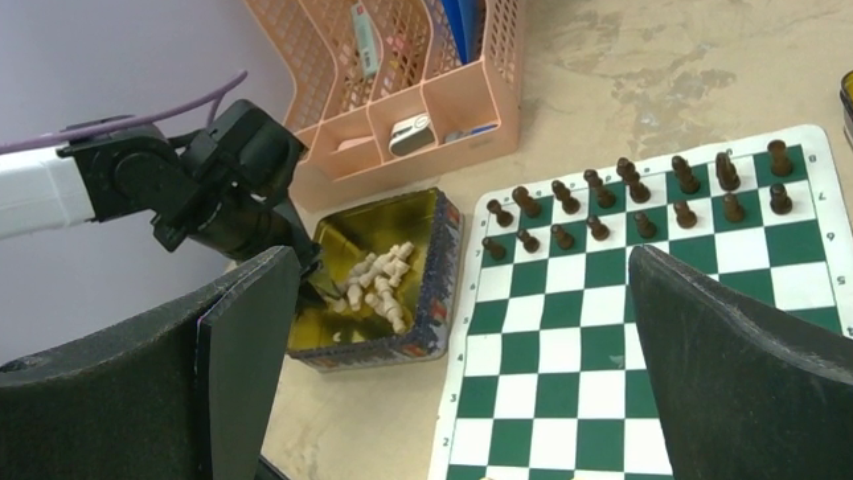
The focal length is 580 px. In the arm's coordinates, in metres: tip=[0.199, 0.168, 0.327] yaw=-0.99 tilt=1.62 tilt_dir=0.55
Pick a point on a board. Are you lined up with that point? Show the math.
Board: pixel (549, 419)
Where the gripper would land if it went straight down: below the picture
Offset right in the picture ≈ -0.113 m
Offset up in the picture ≈ 0.083 m
Picture right, in the arm's axes = (cos(yaw), sin(yaw)) = (cos(-0.99), sin(-0.99)) = (0.549, -0.836)
Picture up, in the arm's axes = (-sin(yaw), cos(yaw)) = (0.836, 0.549)
Move = offset right · picture right + offset up · picture up = -0.113 · (0.549, -0.836) + 0.083 · (0.836, 0.549) = (0.007, 0.140) m
Goal = tip + move = (0.199, 0.168) + (0.007, 0.140) = (0.206, 0.308) m
Length of the move = √(0.007² + 0.140²) = 0.140 m
Lined up (within 0.02 m)? 0.140 ≥ 0.02, so no
